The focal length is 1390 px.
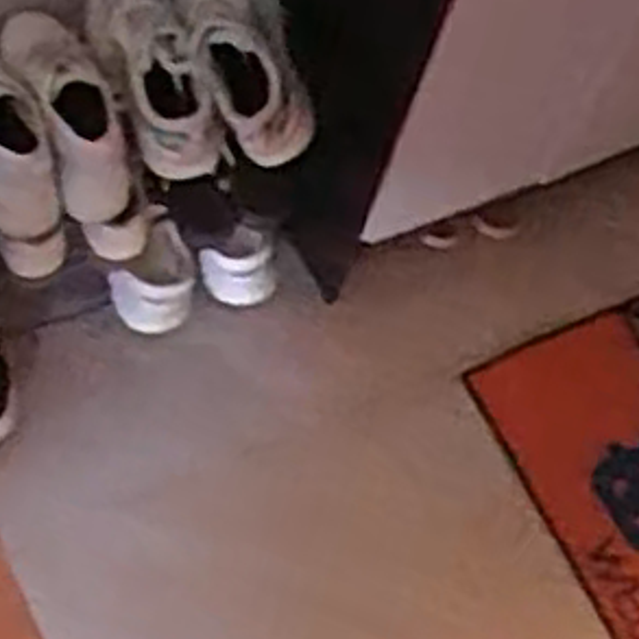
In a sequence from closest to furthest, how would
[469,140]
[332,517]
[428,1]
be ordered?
[428,1] < [469,140] < [332,517]

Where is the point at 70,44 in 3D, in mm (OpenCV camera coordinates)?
(-267, -296, 1471)

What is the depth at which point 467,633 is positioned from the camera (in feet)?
5.746

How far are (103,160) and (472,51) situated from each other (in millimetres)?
399

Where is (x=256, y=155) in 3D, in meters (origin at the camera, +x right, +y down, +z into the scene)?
(-0.068, -0.175, 1.485)

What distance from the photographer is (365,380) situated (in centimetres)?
186.6

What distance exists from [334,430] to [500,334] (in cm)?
26.4

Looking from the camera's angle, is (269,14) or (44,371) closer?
(269,14)

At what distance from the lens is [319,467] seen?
1.845 m

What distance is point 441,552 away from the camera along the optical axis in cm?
179.6

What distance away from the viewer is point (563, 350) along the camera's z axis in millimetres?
1924

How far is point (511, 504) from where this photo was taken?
1846 mm

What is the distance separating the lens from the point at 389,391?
186.2cm

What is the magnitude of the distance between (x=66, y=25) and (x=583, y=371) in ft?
2.805

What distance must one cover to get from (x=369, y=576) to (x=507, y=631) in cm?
17.7

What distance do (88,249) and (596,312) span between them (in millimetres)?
741

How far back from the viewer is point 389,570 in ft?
5.833

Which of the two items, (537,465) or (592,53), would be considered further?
(537,465)

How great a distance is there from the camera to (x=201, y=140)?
4.793ft

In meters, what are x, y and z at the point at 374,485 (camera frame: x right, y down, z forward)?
(0.069, 0.212, 1.829)

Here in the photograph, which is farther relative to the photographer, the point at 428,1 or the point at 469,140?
the point at 469,140

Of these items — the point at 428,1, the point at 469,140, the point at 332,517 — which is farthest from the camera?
the point at 332,517

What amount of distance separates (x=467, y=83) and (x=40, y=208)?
47.5 cm
